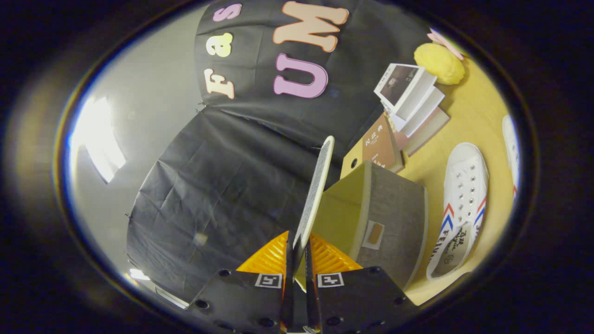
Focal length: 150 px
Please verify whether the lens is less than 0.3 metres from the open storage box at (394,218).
Yep.
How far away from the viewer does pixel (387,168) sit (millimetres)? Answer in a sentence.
In camera coordinates, pixel (387,168) has a depth of 381 millimetres.
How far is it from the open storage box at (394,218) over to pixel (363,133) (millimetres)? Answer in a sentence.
A string stretched from the open storage box at (394,218) to pixel (363,133) would measure 868 millimetres.
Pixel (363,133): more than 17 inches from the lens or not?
Yep.
